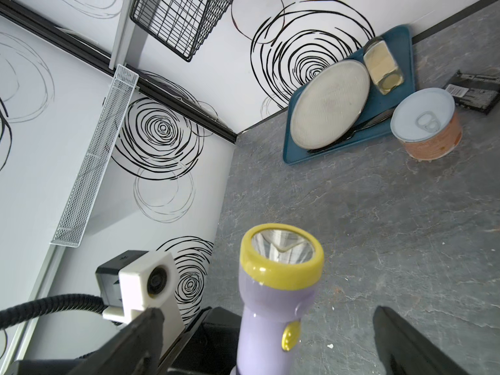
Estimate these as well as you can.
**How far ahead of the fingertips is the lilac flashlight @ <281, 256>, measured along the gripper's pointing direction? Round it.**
1 inch.

